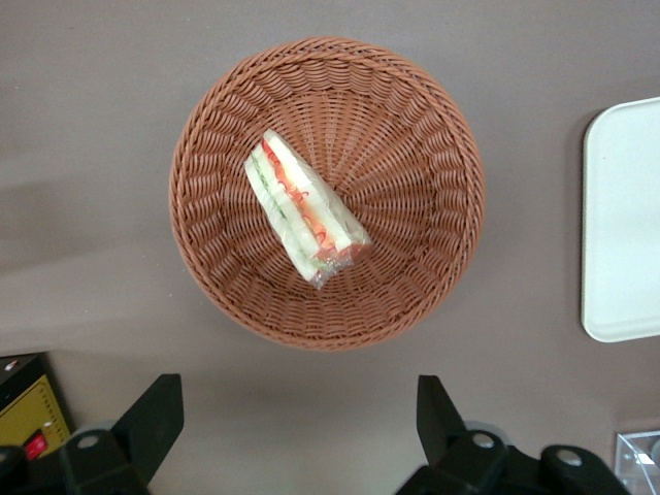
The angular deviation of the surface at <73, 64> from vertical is 90°.
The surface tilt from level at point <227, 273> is 61°.
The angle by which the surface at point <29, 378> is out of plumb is 3°.
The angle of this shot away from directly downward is 17°.
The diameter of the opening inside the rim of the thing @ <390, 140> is 0.272 metres.
